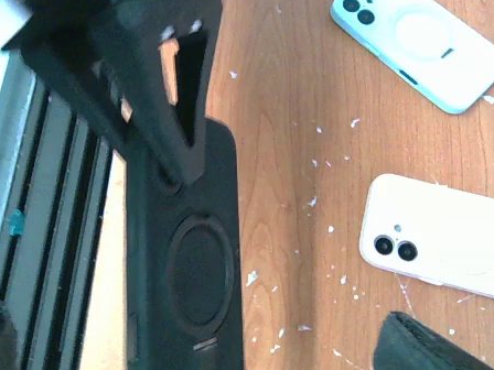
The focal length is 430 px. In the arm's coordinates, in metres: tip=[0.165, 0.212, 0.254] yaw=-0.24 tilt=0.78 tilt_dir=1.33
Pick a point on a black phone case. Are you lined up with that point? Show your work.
Black phone case: at (184, 292)
Spot straight below the gripper: (201, 318)
Offset right in the image ~ -0.007 m
Offset up in the image ~ 0.011 m
Image right, in the arm's axes = (cos(yaw), sin(yaw)) = (cos(-0.24), sin(-0.24)) = (0.971, -0.238)
Image up, in the arm's axes = (-sin(yaw), cos(yaw)) = (0.238, 0.971)
Move = offset right * image right + offset up * image up = -0.007 * (0.971, -0.238) + 0.011 * (0.238, 0.971) = (-0.004, 0.012) m
Target = tip + move = (0.165, 0.212) + (-0.004, 0.012) = (0.161, 0.224) m
Length of the move = sqrt((-0.004)**2 + 0.012**2) = 0.013 m
Lined up (within 0.02 m)? 0.013 < 0.02, so yes
